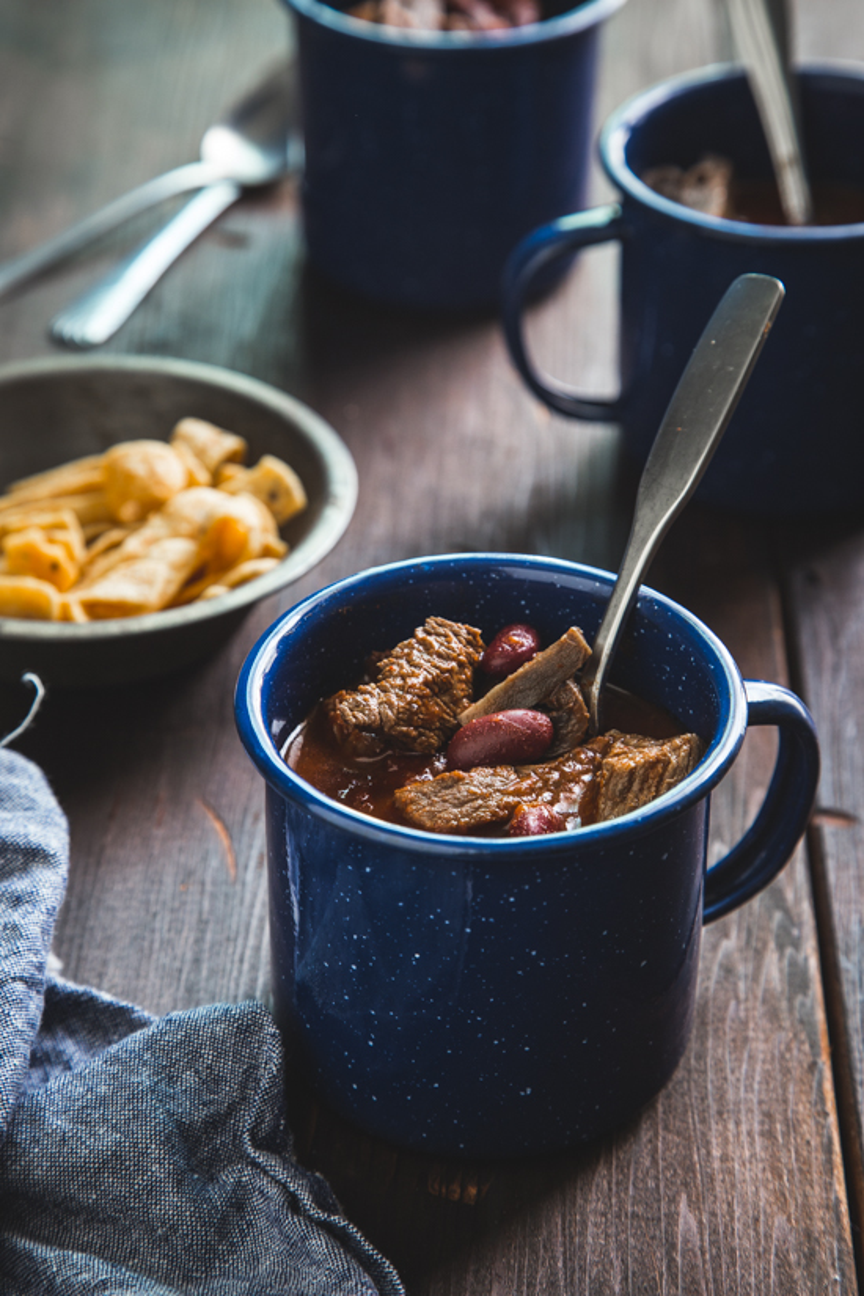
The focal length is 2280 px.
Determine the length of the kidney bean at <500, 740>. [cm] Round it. 2
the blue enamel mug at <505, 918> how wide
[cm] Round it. 8
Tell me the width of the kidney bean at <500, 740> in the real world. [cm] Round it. 1
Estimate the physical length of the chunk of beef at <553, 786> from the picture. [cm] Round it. 5
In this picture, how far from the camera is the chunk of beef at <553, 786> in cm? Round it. 38
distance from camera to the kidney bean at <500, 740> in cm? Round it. 39
